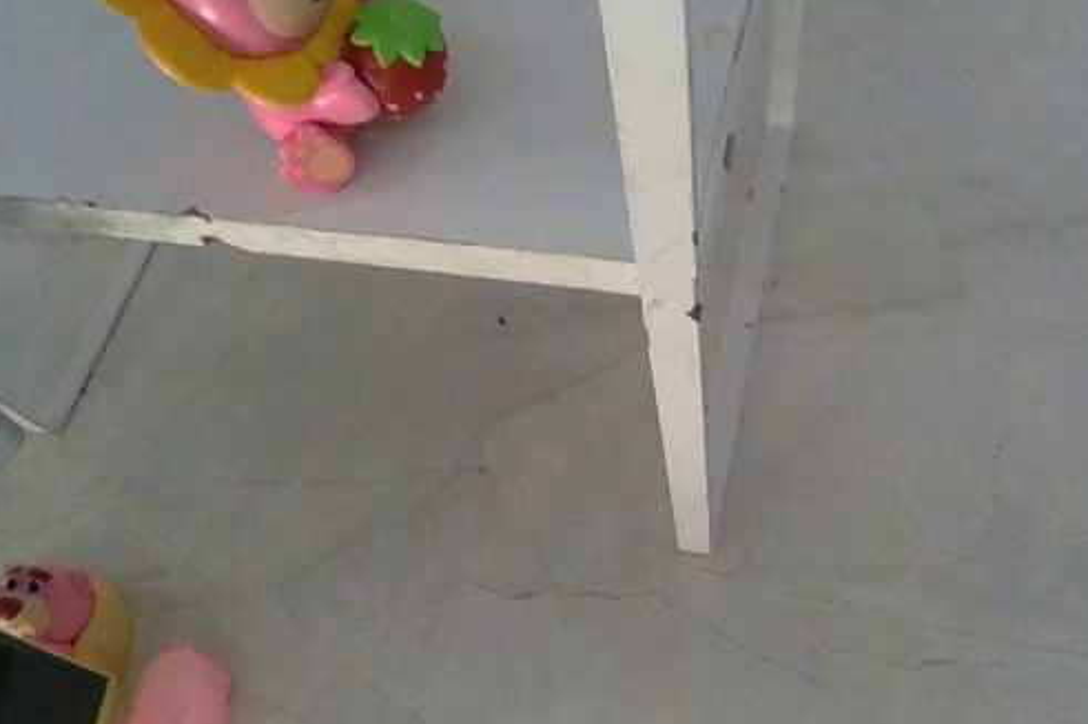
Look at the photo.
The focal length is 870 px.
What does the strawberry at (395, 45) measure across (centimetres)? 2.0
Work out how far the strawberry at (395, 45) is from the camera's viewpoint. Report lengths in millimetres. 166
